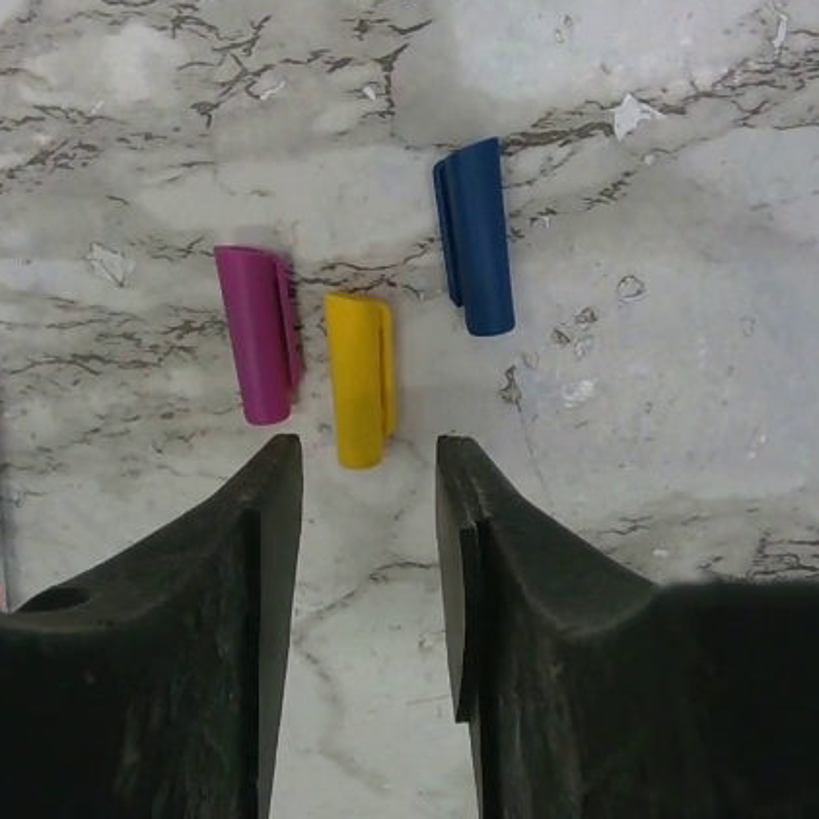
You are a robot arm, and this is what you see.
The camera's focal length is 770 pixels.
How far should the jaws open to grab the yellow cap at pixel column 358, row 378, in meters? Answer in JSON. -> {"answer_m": 0.015}
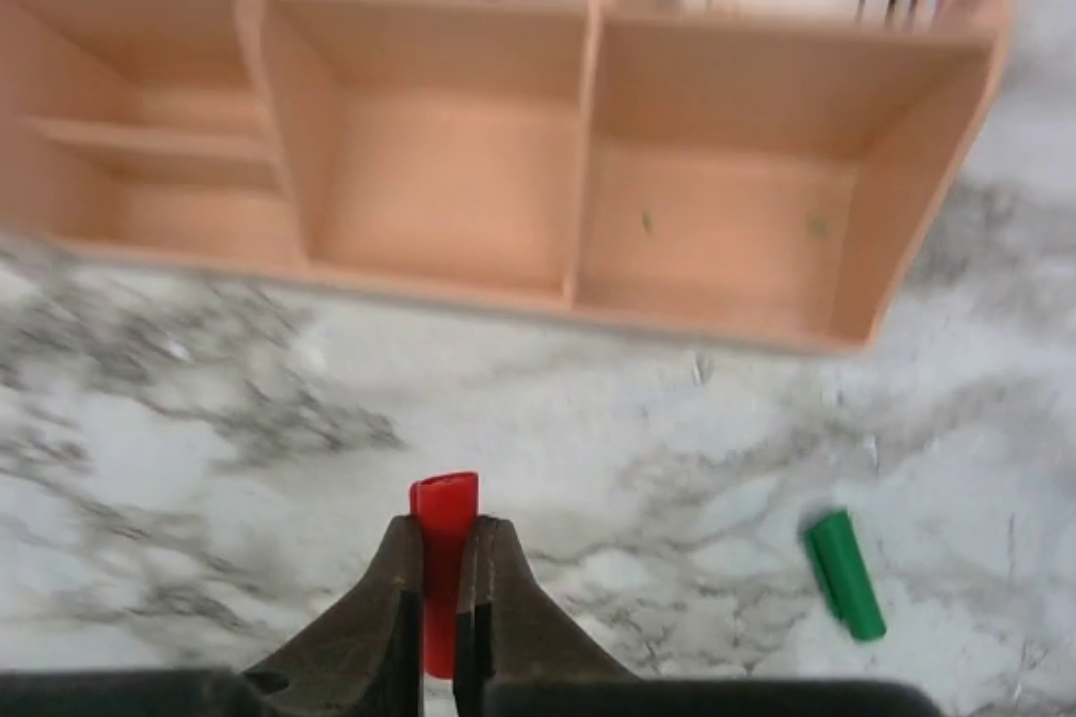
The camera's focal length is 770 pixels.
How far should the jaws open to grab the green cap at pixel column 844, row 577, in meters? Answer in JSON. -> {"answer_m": 0.016}
